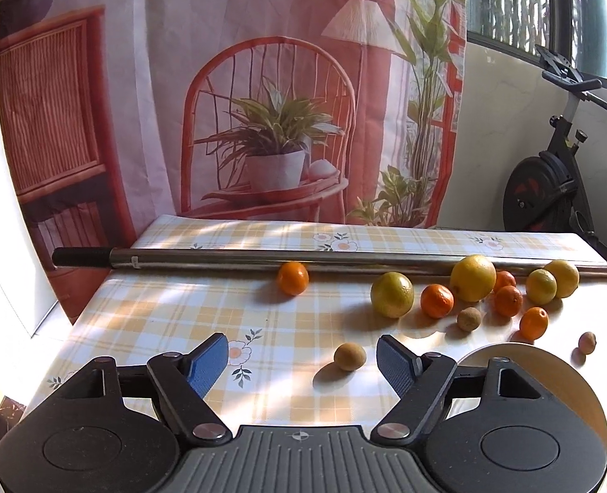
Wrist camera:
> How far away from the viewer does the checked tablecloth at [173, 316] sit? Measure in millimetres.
Approx. 315 millimeters.
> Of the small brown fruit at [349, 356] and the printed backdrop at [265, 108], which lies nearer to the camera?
The small brown fruit.
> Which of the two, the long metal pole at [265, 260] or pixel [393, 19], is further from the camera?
Pixel [393, 19].
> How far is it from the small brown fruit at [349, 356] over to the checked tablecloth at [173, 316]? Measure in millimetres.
Approx. 192 millimeters.
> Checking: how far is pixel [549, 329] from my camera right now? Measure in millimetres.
Approx. 294 millimeters.
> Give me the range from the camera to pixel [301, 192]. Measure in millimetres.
Approx. 722 millimeters.
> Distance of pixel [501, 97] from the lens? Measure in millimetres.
Approx. 1173 millimeters.
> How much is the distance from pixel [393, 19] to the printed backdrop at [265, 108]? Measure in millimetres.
Approx. 433 millimeters.
